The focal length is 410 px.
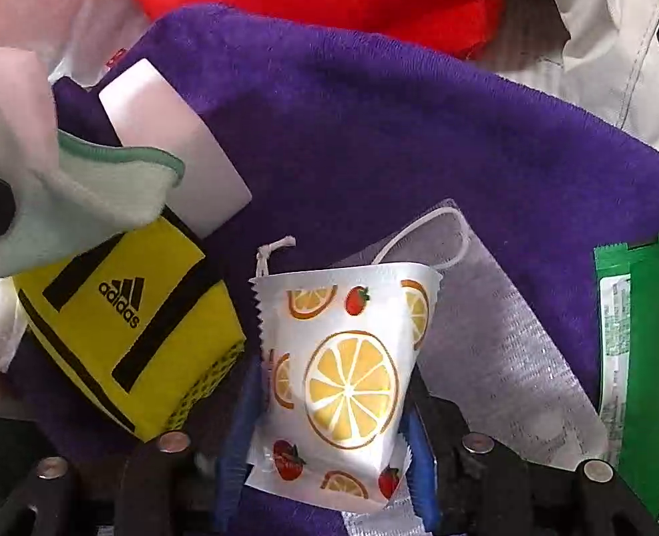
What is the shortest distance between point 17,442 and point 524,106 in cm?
25.4

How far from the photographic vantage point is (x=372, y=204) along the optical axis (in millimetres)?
166

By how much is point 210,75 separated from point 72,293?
14.2 centimetres

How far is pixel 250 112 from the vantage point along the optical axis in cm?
19.7

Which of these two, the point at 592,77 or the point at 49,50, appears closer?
the point at 592,77

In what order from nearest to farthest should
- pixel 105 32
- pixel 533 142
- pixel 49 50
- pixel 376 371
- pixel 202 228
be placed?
1. pixel 376 371
2. pixel 533 142
3. pixel 202 228
4. pixel 49 50
5. pixel 105 32

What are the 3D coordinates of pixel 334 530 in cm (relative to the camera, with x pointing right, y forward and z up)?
(0.2, 12.2, -9.1)

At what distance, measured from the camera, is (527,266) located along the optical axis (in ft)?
0.47

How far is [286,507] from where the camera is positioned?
0.422 feet

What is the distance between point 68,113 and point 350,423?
206 mm

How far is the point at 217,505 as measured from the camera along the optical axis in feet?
0.22

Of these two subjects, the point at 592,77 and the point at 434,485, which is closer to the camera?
the point at 434,485

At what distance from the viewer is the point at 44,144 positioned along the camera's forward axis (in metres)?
0.09

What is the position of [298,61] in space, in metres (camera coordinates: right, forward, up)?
(-0.015, 0.181, 0.100)

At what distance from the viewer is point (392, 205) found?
164mm

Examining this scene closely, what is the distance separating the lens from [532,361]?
0.392ft

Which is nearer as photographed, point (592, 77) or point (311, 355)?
point (311, 355)

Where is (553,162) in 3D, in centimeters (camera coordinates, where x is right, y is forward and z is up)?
(9.0, 14.3, 4.1)

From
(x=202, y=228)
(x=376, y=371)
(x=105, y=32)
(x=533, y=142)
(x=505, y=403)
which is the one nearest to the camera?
(x=376, y=371)

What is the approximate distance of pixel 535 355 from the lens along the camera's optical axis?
0.393ft

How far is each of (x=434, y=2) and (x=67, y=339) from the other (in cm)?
20.9

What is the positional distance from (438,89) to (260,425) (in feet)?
0.47

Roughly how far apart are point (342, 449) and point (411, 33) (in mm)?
175
